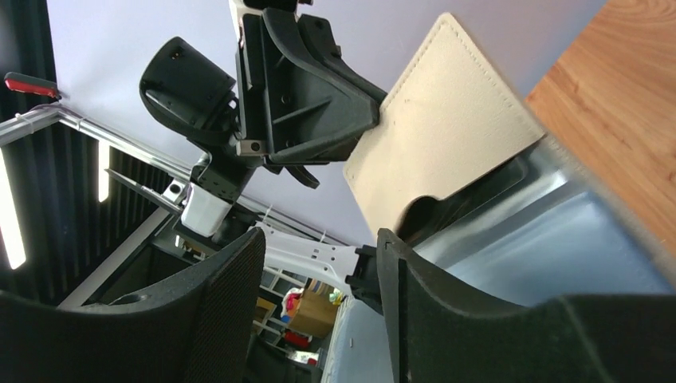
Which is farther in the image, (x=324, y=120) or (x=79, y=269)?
(x=79, y=269)

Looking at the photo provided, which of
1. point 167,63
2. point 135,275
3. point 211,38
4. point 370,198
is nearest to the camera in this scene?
point 370,198

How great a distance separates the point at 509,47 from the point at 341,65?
0.511 meters

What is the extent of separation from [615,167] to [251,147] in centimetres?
36.4

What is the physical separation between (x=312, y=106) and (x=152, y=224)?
4.782 meters

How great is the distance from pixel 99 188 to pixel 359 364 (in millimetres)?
3515

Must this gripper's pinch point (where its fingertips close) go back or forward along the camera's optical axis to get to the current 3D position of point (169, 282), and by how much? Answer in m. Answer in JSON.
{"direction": "back", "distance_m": 0.064}

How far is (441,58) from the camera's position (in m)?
0.134

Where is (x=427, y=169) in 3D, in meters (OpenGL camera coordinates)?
(0.043, 0.009, -0.157)

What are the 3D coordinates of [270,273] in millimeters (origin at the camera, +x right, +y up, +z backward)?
(-872, -1140, -4660)

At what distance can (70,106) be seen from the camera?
85.4cm

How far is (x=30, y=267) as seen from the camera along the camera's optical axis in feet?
9.580

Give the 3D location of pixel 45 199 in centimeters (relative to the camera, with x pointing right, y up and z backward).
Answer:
(-231.6, -7.7, -271.8)

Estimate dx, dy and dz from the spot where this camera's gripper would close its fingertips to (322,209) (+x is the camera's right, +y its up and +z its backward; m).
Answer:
(-0.025, -0.031, -0.723)

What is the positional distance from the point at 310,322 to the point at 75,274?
260.6cm

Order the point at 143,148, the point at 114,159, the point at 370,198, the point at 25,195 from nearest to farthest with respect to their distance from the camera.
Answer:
the point at 370,198 < the point at 143,148 < the point at 25,195 < the point at 114,159

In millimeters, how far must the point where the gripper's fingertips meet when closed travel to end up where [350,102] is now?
70

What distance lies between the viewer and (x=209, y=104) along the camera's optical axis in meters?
0.281

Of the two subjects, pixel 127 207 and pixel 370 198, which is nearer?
pixel 370 198

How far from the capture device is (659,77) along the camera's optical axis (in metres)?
0.350

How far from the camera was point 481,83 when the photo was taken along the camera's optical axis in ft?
0.434

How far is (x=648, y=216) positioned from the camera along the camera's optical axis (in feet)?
0.959

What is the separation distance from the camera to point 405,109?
0.153 meters

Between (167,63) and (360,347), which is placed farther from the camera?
(360,347)

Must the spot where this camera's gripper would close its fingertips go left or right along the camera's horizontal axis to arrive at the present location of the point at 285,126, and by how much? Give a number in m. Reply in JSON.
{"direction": "left", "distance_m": 0.025}

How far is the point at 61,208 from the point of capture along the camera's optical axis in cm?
294.5

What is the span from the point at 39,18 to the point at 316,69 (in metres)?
2.599
